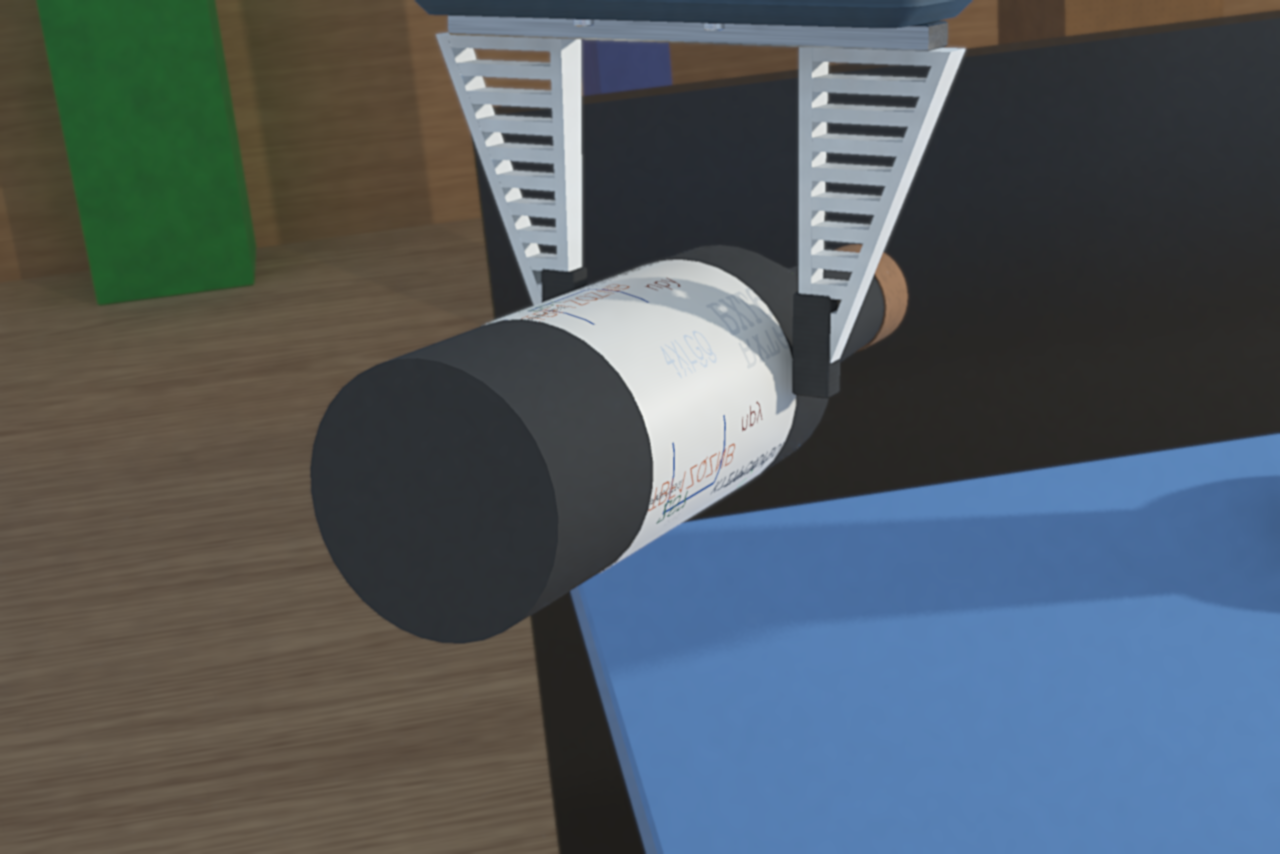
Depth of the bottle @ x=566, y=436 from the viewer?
0.40 metres

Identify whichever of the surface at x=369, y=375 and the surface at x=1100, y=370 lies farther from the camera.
The surface at x=1100, y=370

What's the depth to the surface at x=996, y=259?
1.18 metres

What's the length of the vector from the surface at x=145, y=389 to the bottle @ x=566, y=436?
2.66 metres

